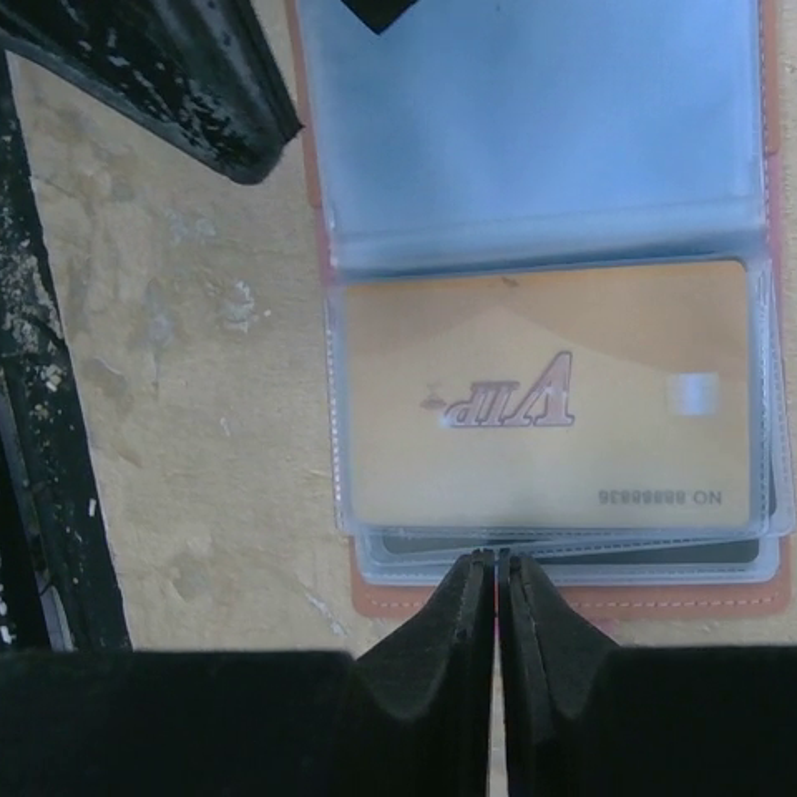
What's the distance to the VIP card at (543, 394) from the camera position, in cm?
15.2 centimeters.

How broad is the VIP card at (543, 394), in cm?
5.4 centimeters.

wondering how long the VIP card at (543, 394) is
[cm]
8.9 centimeters.

